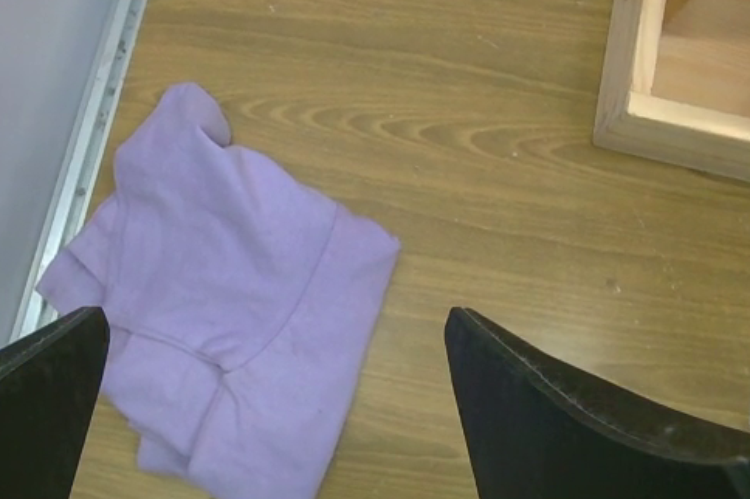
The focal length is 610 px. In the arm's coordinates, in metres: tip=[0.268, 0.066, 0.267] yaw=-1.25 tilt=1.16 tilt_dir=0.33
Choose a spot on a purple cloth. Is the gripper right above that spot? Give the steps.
Purple cloth: at (236, 268)
Going straight down, the gripper lands at: (295, 379)
Offset right in the picture: about -0.037 m
Offset up in the picture: about 0.067 m
Picture right, in the arm's axes = (cos(yaw), sin(yaw)) = (cos(-1.25), sin(-1.25)) = (0.315, -0.949)
Picture up, in the arm's axes = (-sin(yaw), cos(yaw)) = (0.949, 0.315)
Move = offset right * picture right + offset up * picture up = -0.037 * (0.315, -0.949) + 0.067 * (0.949, 0.315) = (0.052, 0.056) m
New position = tip + move = (0.268, 0.066) + (0.052, 0.056) = (0.320, 0.122) m
Length of the move = sqrt(0.052^2 + 0.056^2) = 0.076 m
Lined up (within 0.02 m)? 0.076 >= 0.02, so no
